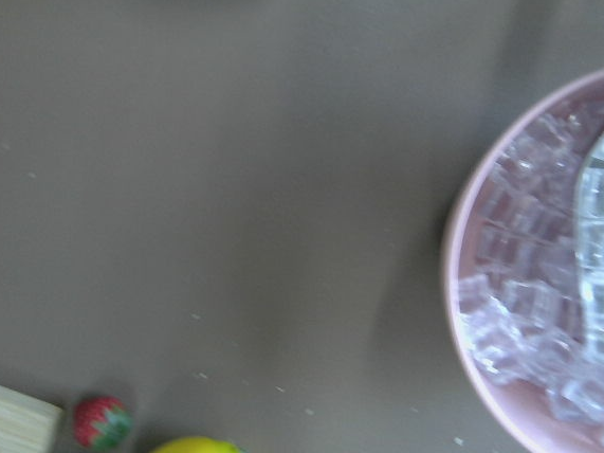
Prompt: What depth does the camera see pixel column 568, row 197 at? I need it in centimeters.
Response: Its depth is about 25.4 cm.

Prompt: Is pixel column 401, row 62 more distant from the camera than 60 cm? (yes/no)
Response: no

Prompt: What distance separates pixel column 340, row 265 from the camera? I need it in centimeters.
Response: Close to 31.9 cm.

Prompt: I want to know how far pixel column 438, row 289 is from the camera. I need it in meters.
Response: Estimated at 0.319 m.

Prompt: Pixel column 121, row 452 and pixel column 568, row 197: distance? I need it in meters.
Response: They're about 0.313 m apart.

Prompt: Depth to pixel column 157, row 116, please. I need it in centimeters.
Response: Roughly 31.8 cm.

